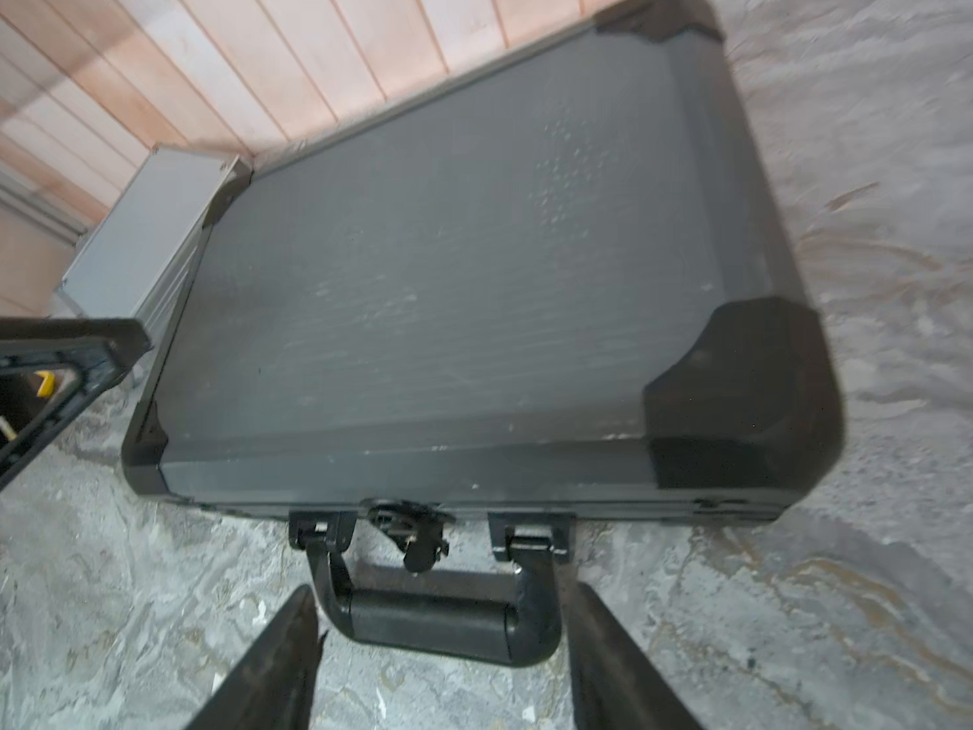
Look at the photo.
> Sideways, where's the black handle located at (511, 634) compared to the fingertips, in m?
right by 0.030
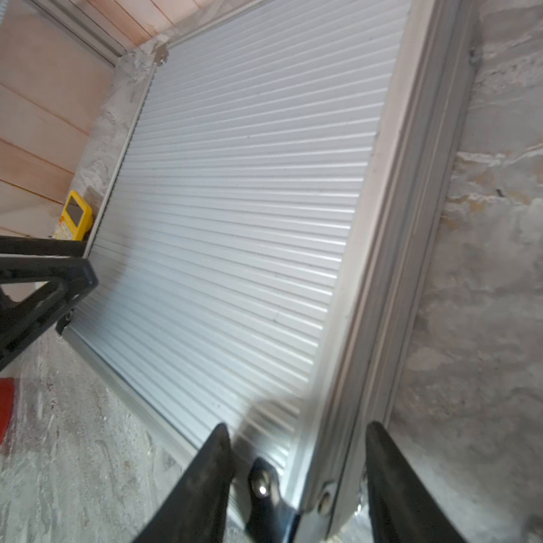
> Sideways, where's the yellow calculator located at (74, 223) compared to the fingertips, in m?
left by 0.284
